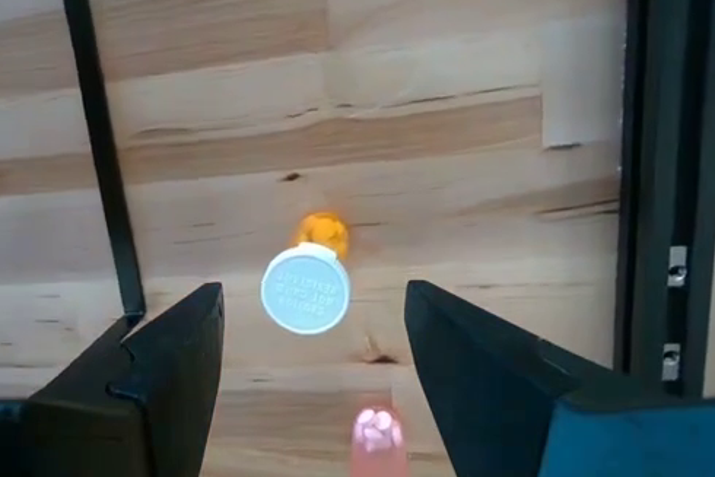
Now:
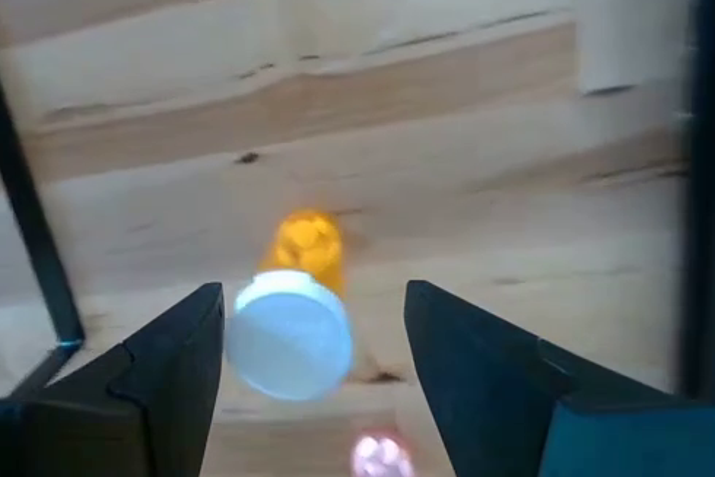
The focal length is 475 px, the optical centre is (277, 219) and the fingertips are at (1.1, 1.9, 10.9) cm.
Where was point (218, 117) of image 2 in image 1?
[271, 144]
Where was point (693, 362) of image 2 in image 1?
[625, 356]
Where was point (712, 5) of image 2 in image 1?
[632, 91]
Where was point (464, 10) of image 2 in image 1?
[460, 81]
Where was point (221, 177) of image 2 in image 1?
[269, 190]
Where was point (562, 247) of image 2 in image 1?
[527, 262]
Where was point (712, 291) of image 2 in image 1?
[636, 300]
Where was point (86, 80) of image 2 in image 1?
[173, 110]
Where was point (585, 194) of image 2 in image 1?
[546, 223]
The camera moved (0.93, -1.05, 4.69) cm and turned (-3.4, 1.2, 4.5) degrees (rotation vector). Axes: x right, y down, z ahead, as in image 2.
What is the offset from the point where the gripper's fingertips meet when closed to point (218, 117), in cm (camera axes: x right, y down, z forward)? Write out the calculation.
In image 1: (271, 144)
Lens distortion: small
Without the rotation = (271, 144) rotated by (3.4, -1.2, -4.5) degrees = (254, 116)
Parallax in x = 254 - 218 = 36 px
Pixels from centre = 254 - 277 = -23 px
Depth = (focal length * move right - pixels from centre * move ahead) / parallax = (475 * 0.93 - (-23) * 4.69) / 36 = (441.75 - (-107.87)) / 36 = 549.62 / 36 = 15.3 cm
Right of the camera = (x - centre x) * depth / focal length = (218 - 277) * 15.3 / 475 = -1.9 cm
Down from the camera = (y - centre y) * depth / focal length = (117 - 219) * 15.3 / 475 = -3.3 cm
From the fingertips = (right, down, depth) - fingertips = (-1.9, -3.3, 15.3) - (1.1, 1.9, 10.9) = (-3.0, -5.2, 4.4) cm
Is that point where the fingertips would close? no
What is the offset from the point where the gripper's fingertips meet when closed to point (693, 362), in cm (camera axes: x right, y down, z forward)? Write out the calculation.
In image 1: (625, 356)
Lens distortion: small
Without the rotation = (625, 356) rotated by (3.4, -1.2, -4.5) degrees = (614, 298)
Parallax in x = 614 - 693 = -79 px
Pixels from centre = 614 - 277 = 337 px
Depth = (focal length * move right - pixels from centre * move ahead) / parallax = (475 * 0.93 - 337 * 4.69) / (-79) = (441.75 - 1580.53) / (-79) = -1138.78 / (-79) = 14.4 cm
Right of the camera: about 12.8 cm
Down from the camera: about 4.4 cm
From the fingertips = (right, down, depth) - fingertips = (12.8, 4.4, 14.4) - (1.1, 1.9, 10.9) = (11.7, 2.5, 3.5) cm
Is that point where the fingertips would close? no
